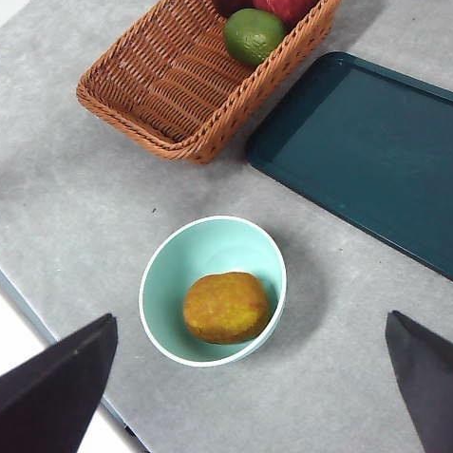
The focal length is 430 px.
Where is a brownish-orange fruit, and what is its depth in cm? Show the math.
Pixel: (226, 308)
Edges: (183, 307), (269, 307)
Span in pixels = 269 - 183 = 86 px
Physical span ~ 6.9 cm
Depth = focal length * physical span / span in pixels = 430 * 6.9 / 86 = 34.5 cm
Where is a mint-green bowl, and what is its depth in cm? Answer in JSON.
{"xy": [216, 244], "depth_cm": 37.9}
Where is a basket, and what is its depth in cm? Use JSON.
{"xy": [166, 84], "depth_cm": 51.7}
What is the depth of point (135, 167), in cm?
48.3
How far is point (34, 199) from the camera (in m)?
0.50
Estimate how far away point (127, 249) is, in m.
0.44
